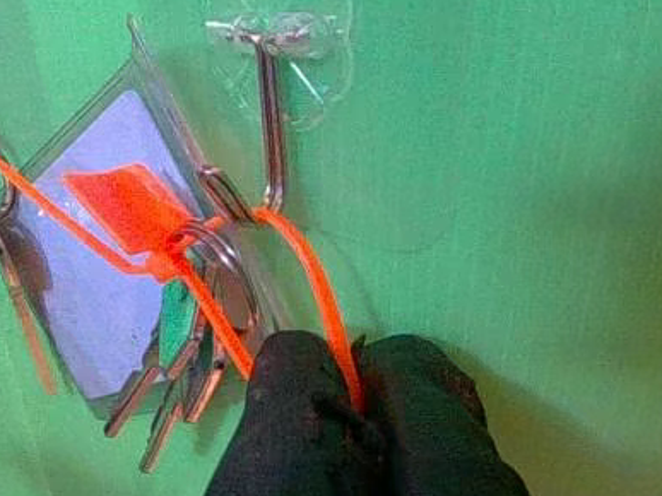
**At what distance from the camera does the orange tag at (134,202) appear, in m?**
In this image, the depth of the orange tag at (134,202) is roughly 0.12 m.

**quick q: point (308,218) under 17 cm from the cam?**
Yes

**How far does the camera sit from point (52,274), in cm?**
Point (52,274) has a depth from the camera of 15 cm.

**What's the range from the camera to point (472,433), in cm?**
Relative to the camera, point (472,433) sits at a depth of 8 cm.

